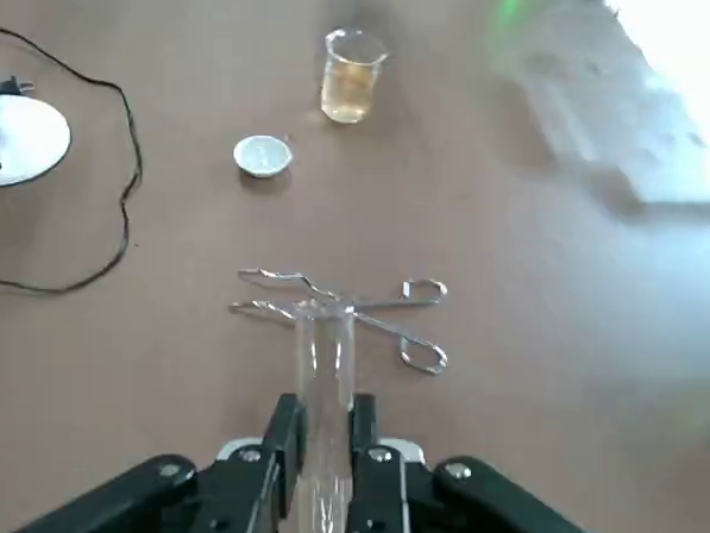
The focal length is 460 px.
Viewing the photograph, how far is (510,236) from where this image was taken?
59.2 cm

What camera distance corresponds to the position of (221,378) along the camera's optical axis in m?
0.433

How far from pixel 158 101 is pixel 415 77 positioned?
389mm

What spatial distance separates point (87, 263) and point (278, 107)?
328 mm

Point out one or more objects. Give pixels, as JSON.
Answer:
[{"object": "clear glass test tube", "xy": [322, 359]}]

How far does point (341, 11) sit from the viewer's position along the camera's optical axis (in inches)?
31.85

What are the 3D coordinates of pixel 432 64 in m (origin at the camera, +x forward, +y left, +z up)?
(0.769, -0.129, 0.336)

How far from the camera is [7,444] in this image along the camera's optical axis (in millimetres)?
374

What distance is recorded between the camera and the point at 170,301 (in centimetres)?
46.5

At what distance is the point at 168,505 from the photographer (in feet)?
0.321

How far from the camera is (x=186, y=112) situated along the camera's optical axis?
612 millimetres

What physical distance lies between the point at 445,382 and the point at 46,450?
36.0 cm

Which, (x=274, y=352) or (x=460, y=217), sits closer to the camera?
(x=274, y=352)

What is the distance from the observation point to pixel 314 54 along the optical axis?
729 mm

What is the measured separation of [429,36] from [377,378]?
2.095ft

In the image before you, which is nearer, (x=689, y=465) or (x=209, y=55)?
(x=689, y=465)

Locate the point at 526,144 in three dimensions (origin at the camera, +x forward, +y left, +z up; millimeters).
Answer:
(698, -259, 185)

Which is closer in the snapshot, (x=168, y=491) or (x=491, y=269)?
(x=168, y=491)
